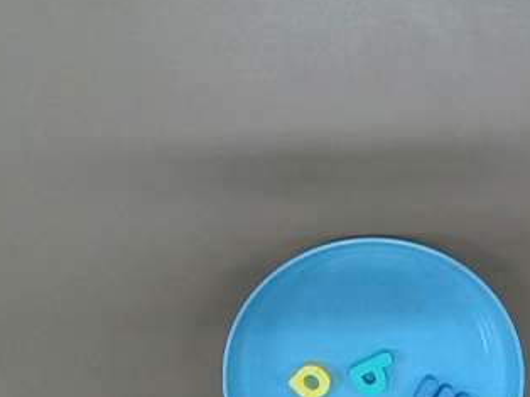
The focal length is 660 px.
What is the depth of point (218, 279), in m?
0.448
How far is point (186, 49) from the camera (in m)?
0.421
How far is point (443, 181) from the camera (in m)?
0.433
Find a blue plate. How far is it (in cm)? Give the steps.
Pixel: (375, 358)
Endpoints: (223, 376), (522, 376)
Apparent size = 522 - 223 = 299 px
Real size: about 19.9 cm
Distance from the camera = focal length * real size / apparent size = 660 * 19.9 / 299 = 43.9 cm
